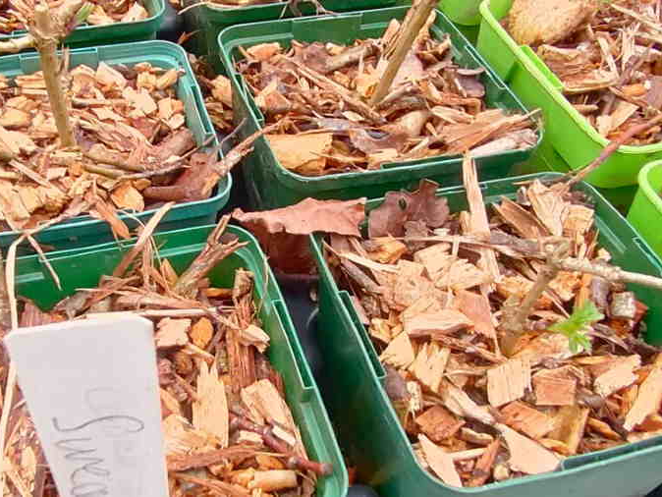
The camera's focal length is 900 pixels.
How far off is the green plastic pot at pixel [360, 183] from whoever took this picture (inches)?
11.2 in

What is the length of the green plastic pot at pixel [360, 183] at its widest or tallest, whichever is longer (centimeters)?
10.3 cm

